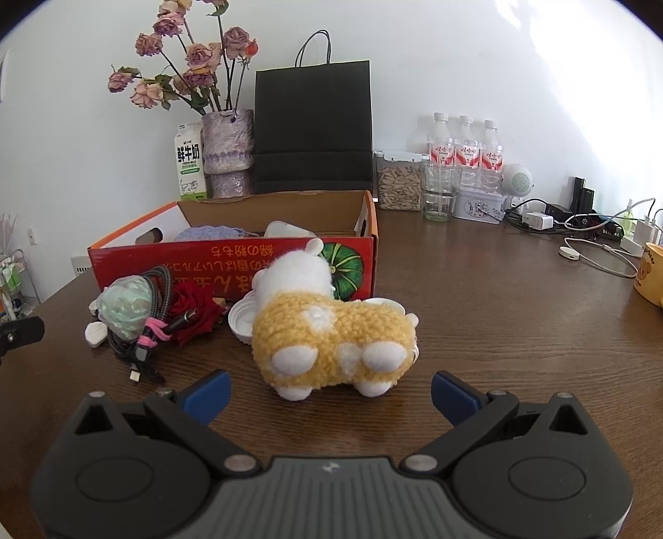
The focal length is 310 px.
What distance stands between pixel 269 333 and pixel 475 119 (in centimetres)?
70.4

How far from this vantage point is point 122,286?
8.89 inches

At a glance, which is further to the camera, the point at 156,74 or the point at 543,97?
the point at 156,74

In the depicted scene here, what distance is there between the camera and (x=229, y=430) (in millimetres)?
170

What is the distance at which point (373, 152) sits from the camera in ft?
1.928

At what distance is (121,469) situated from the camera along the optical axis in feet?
0.146

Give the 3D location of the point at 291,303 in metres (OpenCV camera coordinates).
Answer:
(-0.024, 0.003, 0.182)

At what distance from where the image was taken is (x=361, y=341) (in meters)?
0.174

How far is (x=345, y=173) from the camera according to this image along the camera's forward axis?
0.602 meters

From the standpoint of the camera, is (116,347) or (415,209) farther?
(415,209)

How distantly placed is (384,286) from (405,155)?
375 millimetres

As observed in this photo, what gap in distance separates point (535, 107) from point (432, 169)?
0.373 metres

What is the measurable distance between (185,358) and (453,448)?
22.6 centimetres

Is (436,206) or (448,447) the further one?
(436,206)

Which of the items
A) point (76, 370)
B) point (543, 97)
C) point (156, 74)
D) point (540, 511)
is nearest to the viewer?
point (540, 511)

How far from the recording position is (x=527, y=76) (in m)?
0.492

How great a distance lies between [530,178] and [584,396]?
1.979ft

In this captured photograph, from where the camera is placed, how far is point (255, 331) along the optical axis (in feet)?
0.598

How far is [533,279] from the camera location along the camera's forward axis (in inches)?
13.55

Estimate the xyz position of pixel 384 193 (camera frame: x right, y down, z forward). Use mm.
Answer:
(110, -224, 619)

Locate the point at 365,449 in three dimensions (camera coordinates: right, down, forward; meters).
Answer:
(0.019, 0.085, 0.160)

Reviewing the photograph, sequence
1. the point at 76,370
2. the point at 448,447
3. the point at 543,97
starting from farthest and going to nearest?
the point at 543,97, the point at 76,370, the point at 448,447

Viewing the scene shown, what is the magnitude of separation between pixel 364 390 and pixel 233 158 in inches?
24.31
